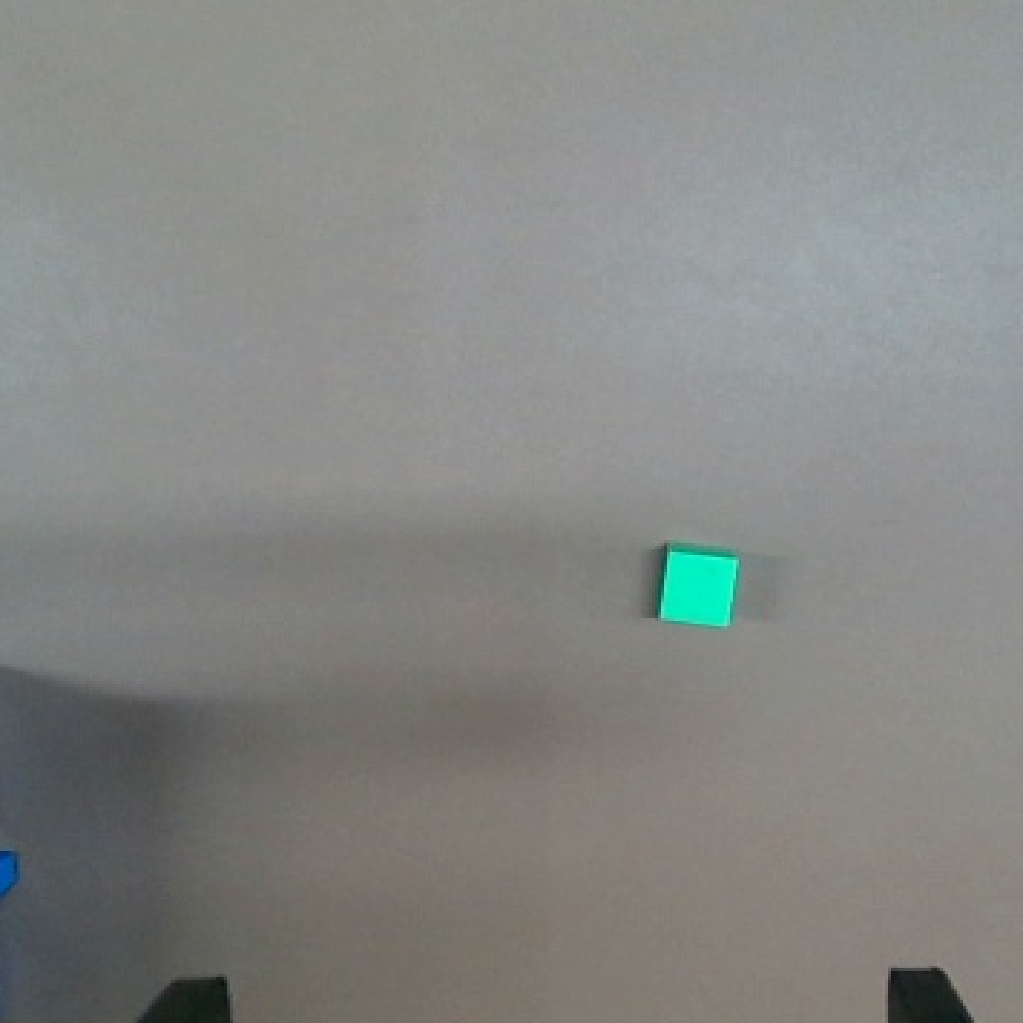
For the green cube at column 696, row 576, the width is four centimetres.
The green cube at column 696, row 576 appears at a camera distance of fifty-six centimetres.
